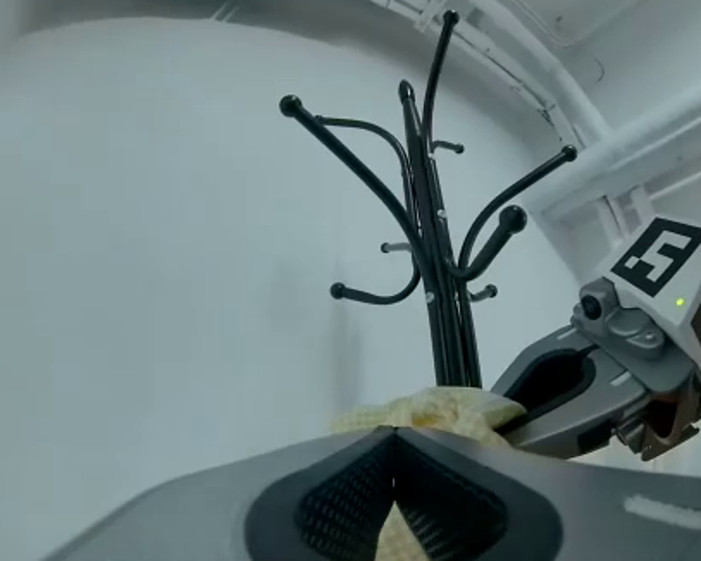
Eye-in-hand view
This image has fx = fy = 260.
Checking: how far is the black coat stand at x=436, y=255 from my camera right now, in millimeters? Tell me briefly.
The black coat stand at x=436, y=255 is at a depth of 290 mm.
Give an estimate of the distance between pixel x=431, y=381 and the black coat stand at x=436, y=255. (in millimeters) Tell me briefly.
Measured point to point, pixel x=431, y=381 and the black coat stand at x=436, y=255 are 508 mm apart.
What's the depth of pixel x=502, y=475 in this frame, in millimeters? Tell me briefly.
From the viewpoint of this photo, pixel x=502, y=475 is 52 mm away.
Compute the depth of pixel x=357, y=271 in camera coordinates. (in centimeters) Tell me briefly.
From where the picture was taken, pixel x=357, y=271 is about 69.8 cm away.
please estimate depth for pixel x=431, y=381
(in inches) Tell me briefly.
Along the camera's viewing axis, pixel x=431, y=381 is 26.4 in out.
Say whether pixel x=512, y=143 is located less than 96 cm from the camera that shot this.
No
